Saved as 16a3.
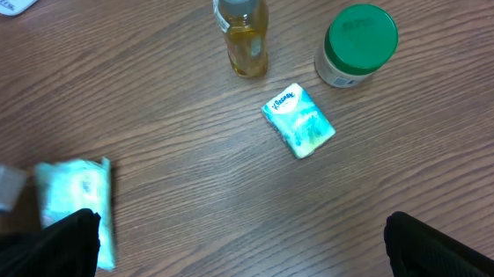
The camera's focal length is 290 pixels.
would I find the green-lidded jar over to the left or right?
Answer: Right
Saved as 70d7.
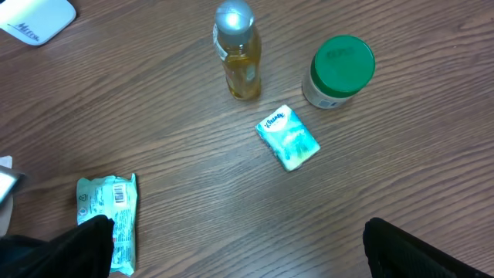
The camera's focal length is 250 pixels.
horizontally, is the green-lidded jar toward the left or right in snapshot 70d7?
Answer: Right
